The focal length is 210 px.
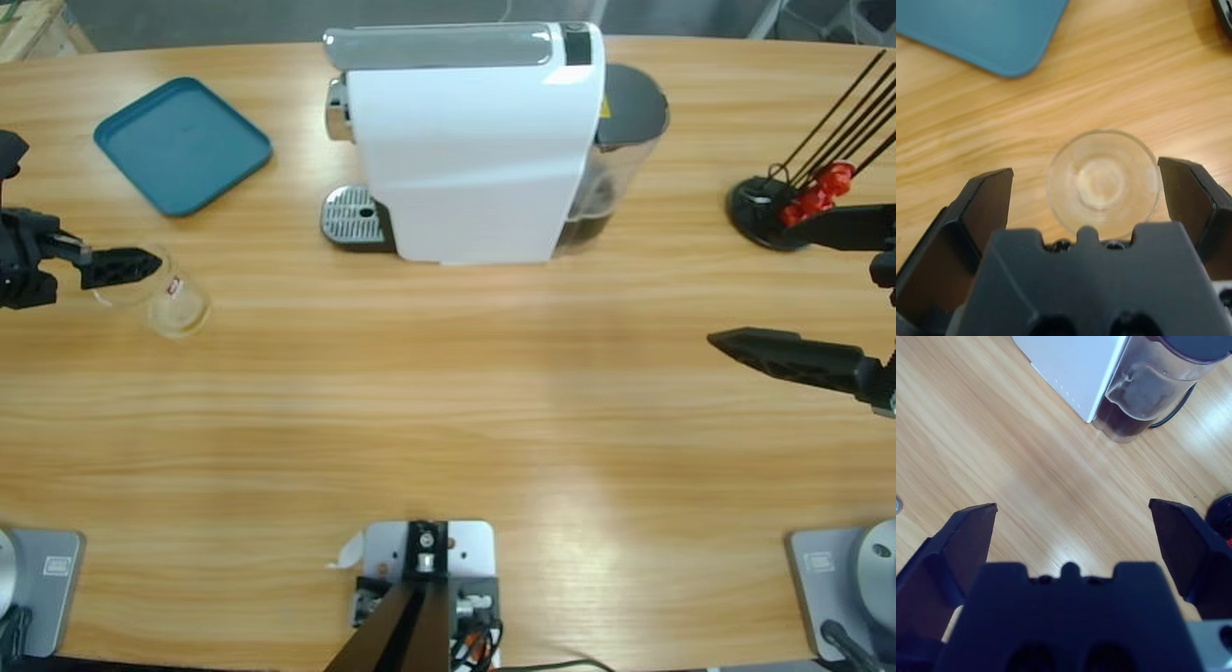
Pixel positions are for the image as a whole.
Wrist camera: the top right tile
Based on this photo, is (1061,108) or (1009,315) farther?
(1061,108)

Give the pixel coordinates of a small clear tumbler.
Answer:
(1101, 183)

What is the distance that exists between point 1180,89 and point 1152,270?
206 mm

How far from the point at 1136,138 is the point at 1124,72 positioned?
67 millimetres

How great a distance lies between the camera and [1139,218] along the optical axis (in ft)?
0.649

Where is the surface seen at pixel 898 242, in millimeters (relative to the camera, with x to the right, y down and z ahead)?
(-181, 82, 244)

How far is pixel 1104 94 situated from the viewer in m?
0.210

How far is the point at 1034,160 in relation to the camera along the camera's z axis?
0.221 metres

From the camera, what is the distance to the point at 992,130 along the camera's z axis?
230 millimetres

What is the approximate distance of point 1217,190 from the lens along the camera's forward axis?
73mm

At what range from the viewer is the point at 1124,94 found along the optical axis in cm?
20.7

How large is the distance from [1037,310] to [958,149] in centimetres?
22.6

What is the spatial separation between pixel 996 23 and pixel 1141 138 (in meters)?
0.191

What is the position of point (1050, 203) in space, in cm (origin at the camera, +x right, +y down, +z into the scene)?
(-1.4, 3.6, 21.5)

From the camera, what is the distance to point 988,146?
0.230 metres

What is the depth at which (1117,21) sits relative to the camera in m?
0.211

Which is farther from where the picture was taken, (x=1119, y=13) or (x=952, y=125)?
(x=952, y=125)
